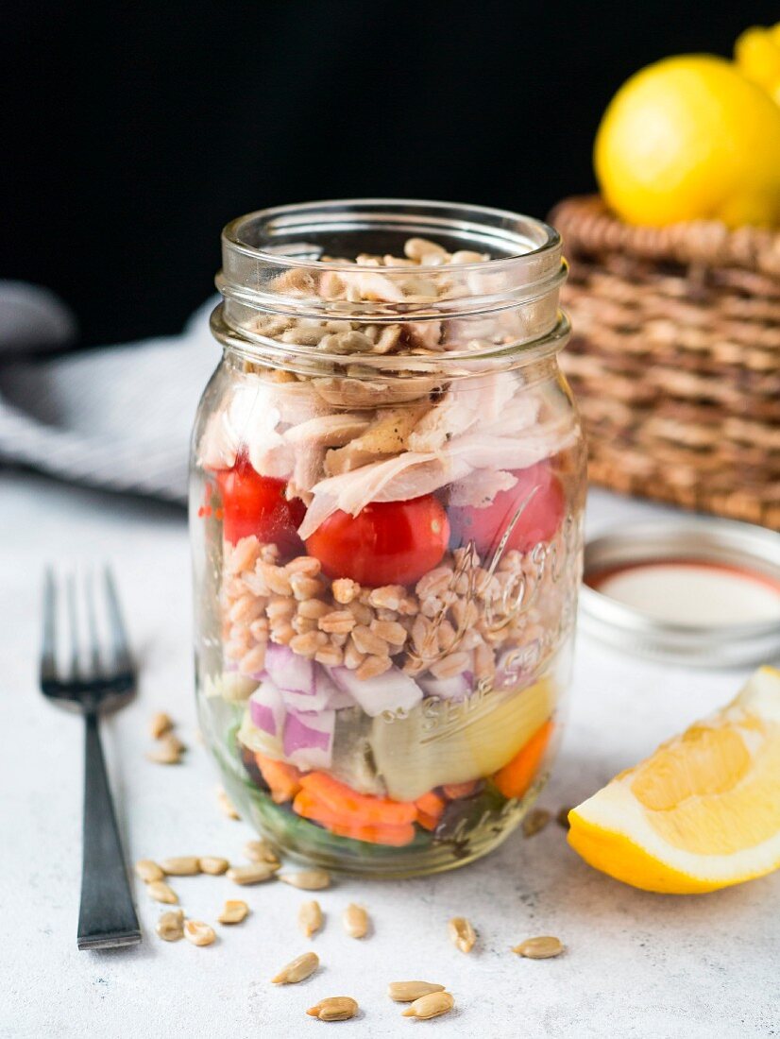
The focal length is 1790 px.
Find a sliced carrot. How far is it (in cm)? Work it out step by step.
Pixel: (351, 824)
Opposite edges: (293, 804), (410, 842)
Size in the image = sqrt((410 - 293)^2 + (842 - 804)^2) = 123 px
True size ≈ 2.6 cm
Distance = focal length * true size / size in the image = 1790 * 2.6 / 123 = 37.8 cm
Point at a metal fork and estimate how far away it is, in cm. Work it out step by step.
Pixel: (93, 702)
Opposite edges: (72, 577), (110, 947)
Size in the image = sqrt((110 - 72)^2 + (947 - 577)^2) = 372 px
True size ≈ 8.6 cm
Distance = focal length * true size / size in the image = 1790 * 8.6 / 372 = 41.4 cm
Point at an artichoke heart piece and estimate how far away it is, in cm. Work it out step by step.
Pixel: (457, 739)
Opposite edges: (378, 768), (554, 702)
Size in the image = sqrt((554 - 378)^2 + (768 - 702)^2) = 188 px
True size ≈ 3.8 cm
Distance = focal length * true size / size in the image = 1790 * 3.8 / 188 = 36.2 cm
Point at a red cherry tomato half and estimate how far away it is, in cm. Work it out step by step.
Pixel: (382, 541)
Opposite edges: (310, 554), (449, 530)
Size in the image = sqrt((449 - 310)^2 + (554 - 530)^2) = 141 px
True size ≈ 2.7 cm
Distance = focal length * true size / size in the image = 1790 * 2.7 / 141 = 34.3 cm
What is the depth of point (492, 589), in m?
0.359
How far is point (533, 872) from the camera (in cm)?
38.9
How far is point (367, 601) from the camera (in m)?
0.349
